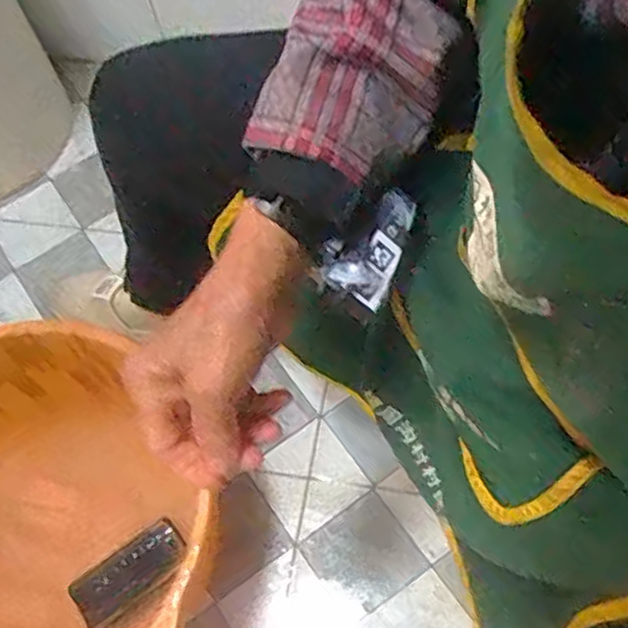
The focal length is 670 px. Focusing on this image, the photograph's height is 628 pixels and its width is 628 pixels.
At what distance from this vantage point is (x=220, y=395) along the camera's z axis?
32.2 cm

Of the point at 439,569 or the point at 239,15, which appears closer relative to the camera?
the point at 439,569

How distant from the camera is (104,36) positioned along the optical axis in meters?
1.13

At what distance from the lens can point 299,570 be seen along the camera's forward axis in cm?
70.9

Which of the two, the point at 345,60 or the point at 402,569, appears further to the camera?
the point at 402,569

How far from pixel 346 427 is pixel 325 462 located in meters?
0.05

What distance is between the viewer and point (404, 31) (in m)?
0.33

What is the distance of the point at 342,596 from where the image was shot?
68.9 cm

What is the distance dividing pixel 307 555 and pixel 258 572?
56 millimetres

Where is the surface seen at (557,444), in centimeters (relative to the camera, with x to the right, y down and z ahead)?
(12.3, 6.7, 32.8)

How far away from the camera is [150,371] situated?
1.073 feet

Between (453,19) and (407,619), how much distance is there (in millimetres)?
568

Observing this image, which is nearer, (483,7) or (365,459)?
(483,7)

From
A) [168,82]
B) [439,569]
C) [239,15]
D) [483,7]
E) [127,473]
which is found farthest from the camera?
[239,15]

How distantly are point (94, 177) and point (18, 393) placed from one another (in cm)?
36.8

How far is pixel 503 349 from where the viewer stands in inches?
13.25

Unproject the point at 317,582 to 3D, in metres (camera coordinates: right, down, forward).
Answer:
(0.004, 0.291, 0.700)

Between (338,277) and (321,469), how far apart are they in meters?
0.46

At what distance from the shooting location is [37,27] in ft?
3.34

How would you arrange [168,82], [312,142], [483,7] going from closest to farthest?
1. [483,7]
2. [312,142]
3. [168,82]

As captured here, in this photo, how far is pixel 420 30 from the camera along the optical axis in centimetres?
33.0

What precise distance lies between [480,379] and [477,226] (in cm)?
11.1

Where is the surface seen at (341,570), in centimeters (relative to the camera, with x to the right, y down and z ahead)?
(3.1, 27.9, 70.3)
